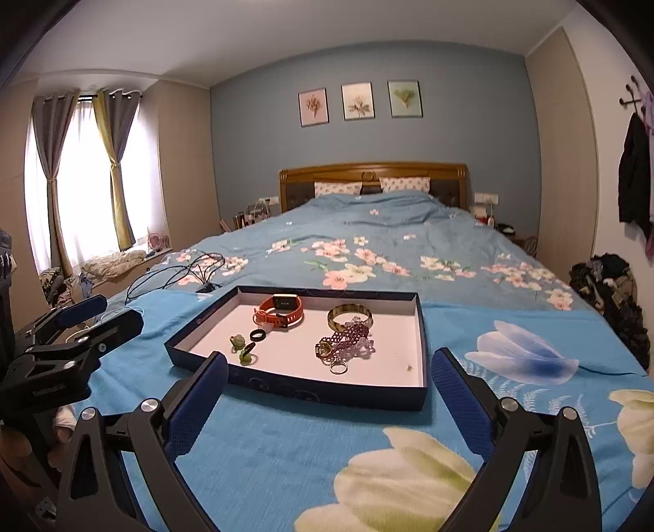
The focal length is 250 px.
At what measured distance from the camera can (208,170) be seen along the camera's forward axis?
8.363ft

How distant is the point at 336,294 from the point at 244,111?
2.874 m

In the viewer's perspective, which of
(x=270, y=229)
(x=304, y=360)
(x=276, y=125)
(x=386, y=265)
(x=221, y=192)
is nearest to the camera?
(x=304, y=360)

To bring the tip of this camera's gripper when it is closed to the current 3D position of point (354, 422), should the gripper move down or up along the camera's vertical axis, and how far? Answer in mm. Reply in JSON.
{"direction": "down", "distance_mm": 84}

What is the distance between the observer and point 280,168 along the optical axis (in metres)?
2.424

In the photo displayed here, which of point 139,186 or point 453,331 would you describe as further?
point 139,186

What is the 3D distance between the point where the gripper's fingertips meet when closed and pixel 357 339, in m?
0.162

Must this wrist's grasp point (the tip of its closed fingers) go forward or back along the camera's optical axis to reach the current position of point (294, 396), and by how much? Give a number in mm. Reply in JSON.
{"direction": "forward", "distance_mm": 92}

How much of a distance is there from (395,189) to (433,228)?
0.872m

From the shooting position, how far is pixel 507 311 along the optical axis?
319 millimetres

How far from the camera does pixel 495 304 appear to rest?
0.497 meters

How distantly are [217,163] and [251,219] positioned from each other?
961mm

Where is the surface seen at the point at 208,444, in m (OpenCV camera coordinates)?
(-0.105, 0.142, 0.169)

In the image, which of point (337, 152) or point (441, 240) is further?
point (337, 152)

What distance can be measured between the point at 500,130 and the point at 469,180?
0.649m

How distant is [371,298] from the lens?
1.197 ft

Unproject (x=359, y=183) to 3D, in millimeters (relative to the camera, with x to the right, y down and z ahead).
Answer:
(278, -890, 2113)

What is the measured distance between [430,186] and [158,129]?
2.687 meters

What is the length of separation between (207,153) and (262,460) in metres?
3.186

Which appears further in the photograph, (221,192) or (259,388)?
(221,192)

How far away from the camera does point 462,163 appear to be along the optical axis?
187.5 centimetres

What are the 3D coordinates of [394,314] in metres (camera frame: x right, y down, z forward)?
(0.095, 0.045, 0.355)

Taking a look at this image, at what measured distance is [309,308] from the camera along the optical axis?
0.389m

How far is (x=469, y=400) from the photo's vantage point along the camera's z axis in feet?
0.234

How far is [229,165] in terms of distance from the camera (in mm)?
2571

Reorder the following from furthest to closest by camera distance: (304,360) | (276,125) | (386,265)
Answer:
(276,125) > (386,265) > (304,360)

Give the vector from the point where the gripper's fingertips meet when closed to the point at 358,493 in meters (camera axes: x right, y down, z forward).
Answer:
(0.020, 0.111, 0.000)
